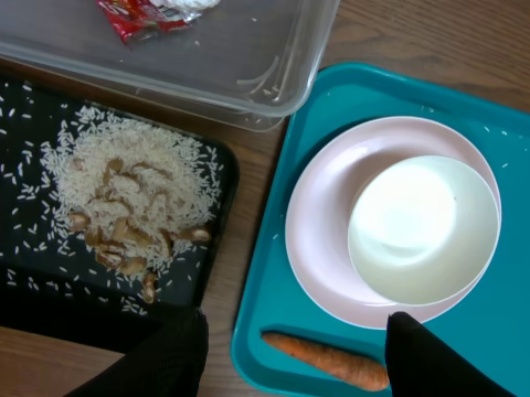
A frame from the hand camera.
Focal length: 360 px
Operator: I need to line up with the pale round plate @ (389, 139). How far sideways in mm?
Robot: The TCP must translate sideways to align with the pale round plate @ (389, 139), by 75 mm to the right.
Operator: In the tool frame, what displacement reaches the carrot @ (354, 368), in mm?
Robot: In the gripper frame, the offset from the fingertips to the carrot @ (354, 368) is 52 mm to the right, 210 mm down and 154 mm forward.
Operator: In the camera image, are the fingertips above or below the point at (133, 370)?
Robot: The fingertips appear above the point at (133, 370) in the camera image.
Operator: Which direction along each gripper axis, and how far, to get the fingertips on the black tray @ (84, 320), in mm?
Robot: In the end effector's own frame, reaching the black tray @ (84, 320) takes a move of 188 mm to the left, 162 mm down and 163 mm forward.
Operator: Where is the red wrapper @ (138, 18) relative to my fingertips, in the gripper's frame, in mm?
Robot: Measured from the fingertips in the gripper frame, the red wrapper @ (138, 18) lies 104 mm to the left, 76 mm up and 190 mm forward.
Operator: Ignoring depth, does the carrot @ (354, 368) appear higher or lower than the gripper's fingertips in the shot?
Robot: The carrot @ (354, 368) is lower in the shot.
